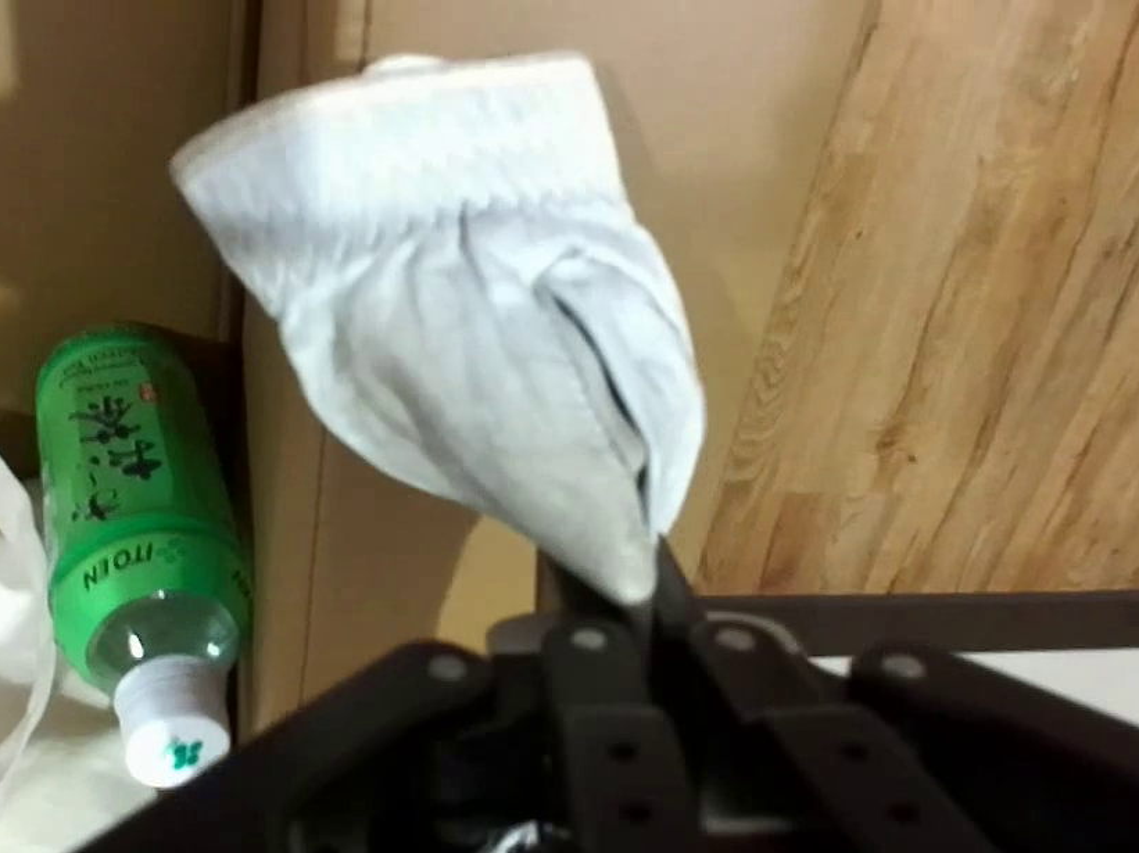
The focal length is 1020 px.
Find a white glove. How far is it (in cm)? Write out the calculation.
Position in the image: (475, 319)
Edge pixels: (363, 74), (552, 556)
Size in pixels = sqrt((552 - 363)^2 + (556 - 74)^2) = 518 px
Real size: about 7.7 cm
Distance from the camera = focal length * real size / size in pixels = 1020 * 7.7 / 518 = 15.2 cm
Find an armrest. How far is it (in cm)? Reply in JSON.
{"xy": [398, 569], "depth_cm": 23.3}
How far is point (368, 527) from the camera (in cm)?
22.4
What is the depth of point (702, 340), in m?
0.22
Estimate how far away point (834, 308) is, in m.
1.05
